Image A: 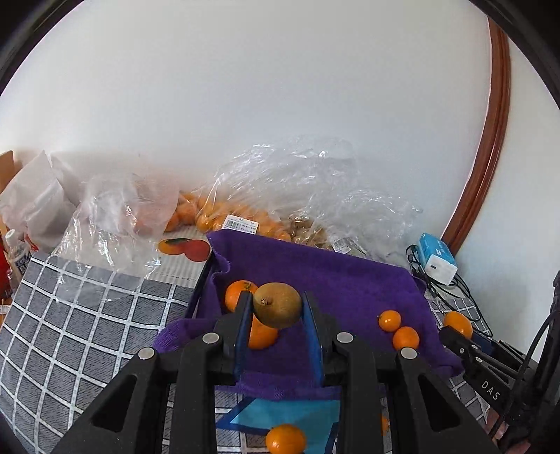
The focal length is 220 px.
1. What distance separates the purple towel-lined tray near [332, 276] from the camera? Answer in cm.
32.9 centimetres
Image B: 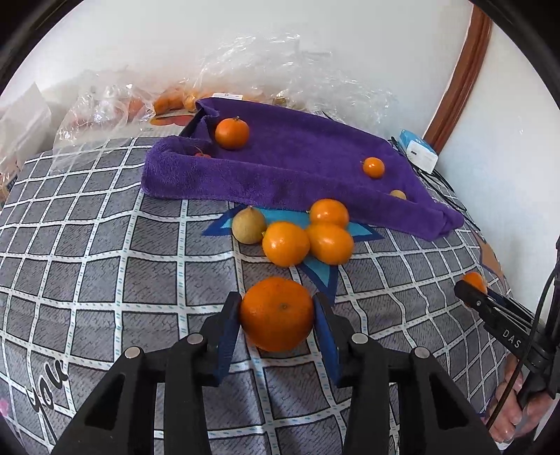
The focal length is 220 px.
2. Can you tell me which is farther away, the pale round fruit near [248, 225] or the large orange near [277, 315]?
the pale round fruit
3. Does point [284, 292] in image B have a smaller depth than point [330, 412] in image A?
yes
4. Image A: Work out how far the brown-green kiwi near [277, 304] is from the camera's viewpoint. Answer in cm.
10.7 centimetres
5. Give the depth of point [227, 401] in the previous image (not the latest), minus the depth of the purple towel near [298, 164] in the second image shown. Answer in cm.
-9.8 centimetres
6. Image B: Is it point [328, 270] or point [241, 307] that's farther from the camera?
point [328, 270]
